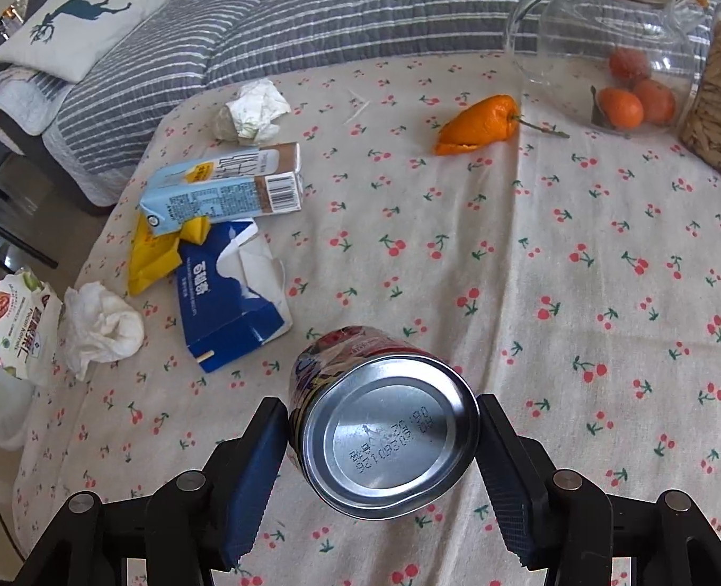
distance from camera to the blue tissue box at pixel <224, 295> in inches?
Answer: 9.0 inches
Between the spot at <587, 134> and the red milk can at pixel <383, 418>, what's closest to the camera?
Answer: The red milk can at pixel <383, 418>
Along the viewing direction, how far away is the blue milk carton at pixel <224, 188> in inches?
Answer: 9.3 inches
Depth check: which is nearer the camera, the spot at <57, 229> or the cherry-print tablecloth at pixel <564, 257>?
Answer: The cherry-print tablecloth at pixel <564, 257>
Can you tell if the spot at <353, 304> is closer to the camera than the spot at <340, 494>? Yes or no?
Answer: No
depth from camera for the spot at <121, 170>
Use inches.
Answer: 23.7 inches
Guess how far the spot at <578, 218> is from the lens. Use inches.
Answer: 8.0 inches
